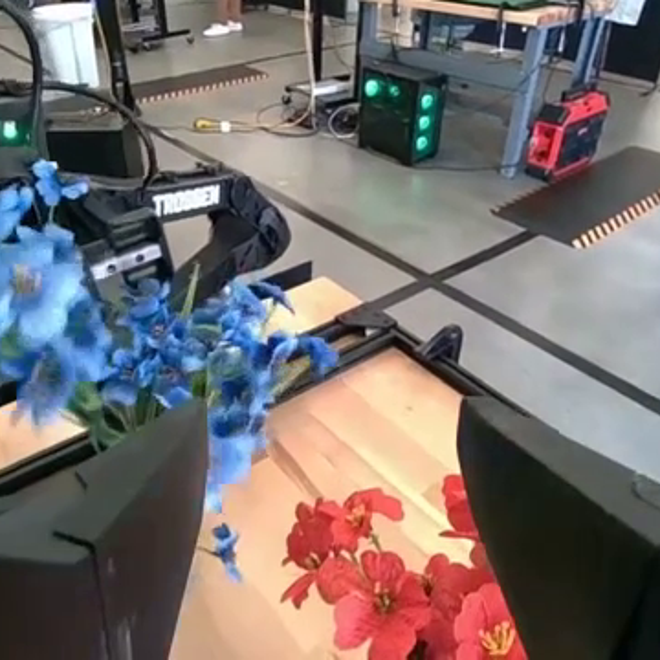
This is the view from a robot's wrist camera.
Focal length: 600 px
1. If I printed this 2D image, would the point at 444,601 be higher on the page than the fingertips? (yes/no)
no
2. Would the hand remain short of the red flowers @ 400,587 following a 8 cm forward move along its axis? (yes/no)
no
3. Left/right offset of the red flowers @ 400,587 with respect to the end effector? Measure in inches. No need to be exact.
right by 1
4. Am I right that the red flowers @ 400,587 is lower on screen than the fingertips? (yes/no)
yes
